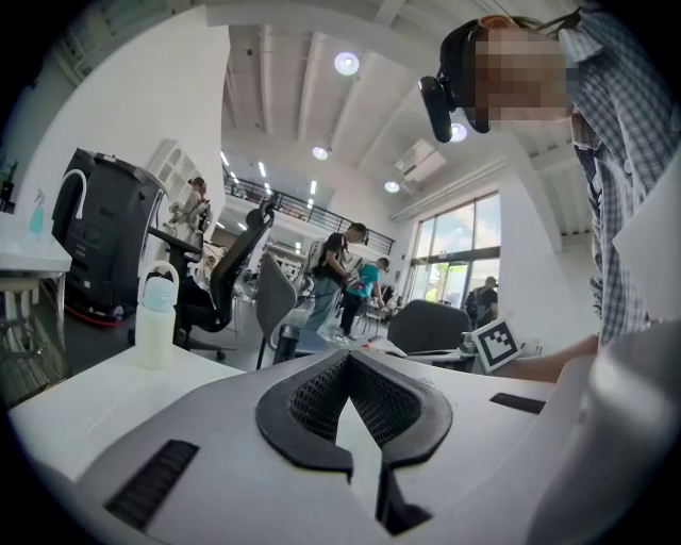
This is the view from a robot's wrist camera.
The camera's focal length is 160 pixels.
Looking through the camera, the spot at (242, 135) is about 442 cm away.
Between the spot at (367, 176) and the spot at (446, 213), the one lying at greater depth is the spot at (367, 176).
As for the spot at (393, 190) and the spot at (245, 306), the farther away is the spot at (393, 190).
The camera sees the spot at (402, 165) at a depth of 441 cm.
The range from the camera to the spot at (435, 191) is 457 cm.
